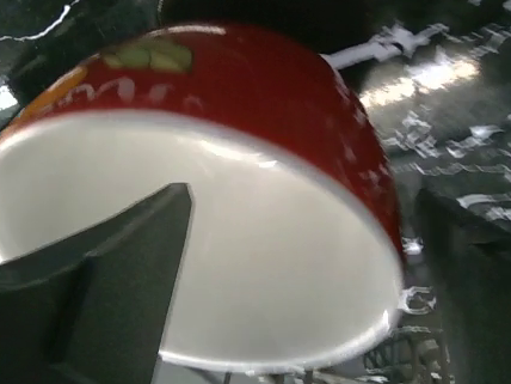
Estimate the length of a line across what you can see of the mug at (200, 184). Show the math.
Real span ≈ 9.4 cm
Edges: (42, 96), (398, 295)
Span in pixels = √((398 - 42)² + (295 - 96)²) = 408 px
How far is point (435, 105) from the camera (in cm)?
17.5
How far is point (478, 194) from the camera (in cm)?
20.3
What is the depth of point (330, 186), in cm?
9.0
